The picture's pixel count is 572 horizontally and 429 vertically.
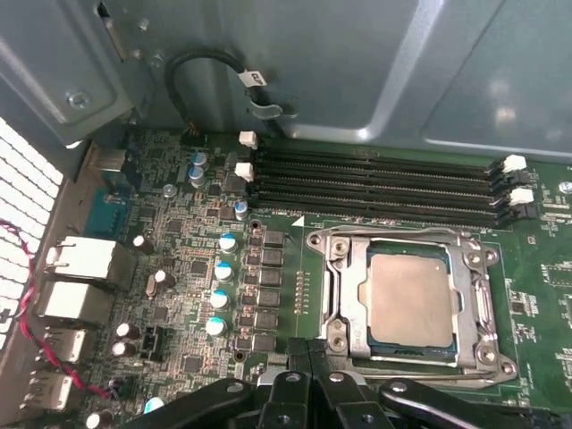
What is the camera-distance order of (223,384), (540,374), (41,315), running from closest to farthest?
1. (223,384)
2. (41,315)
3. (540,374)

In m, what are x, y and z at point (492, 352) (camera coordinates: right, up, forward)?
(0.096, -0.062, 0.163)

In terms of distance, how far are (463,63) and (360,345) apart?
0.438 ft

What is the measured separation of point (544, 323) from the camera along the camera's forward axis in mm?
175

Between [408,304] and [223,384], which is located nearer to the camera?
[223,384]

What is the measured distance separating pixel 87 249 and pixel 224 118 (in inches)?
3.95

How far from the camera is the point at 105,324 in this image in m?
0.164

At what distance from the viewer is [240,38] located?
0.510 ft

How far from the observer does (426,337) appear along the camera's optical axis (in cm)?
16.3

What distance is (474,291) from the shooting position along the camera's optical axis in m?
0.174

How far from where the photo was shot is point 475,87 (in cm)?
16.6

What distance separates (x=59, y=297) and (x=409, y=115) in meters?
0.187

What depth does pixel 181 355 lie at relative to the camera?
164mm

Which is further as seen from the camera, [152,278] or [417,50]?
[152,278]

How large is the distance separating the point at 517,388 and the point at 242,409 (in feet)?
0.454

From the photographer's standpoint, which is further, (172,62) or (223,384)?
(172,62)

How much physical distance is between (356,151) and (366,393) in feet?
0.459

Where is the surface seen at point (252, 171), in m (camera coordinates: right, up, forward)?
(-0.016, 0.025, 0.185)

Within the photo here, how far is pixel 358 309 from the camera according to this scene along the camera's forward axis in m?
0.168

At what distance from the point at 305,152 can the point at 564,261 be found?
0.500 feet

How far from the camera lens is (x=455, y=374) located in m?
0.162

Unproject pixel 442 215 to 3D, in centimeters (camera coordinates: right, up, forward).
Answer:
(8.7, 0.1, 19.3)

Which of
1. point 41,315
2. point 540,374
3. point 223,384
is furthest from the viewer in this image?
point 540,374
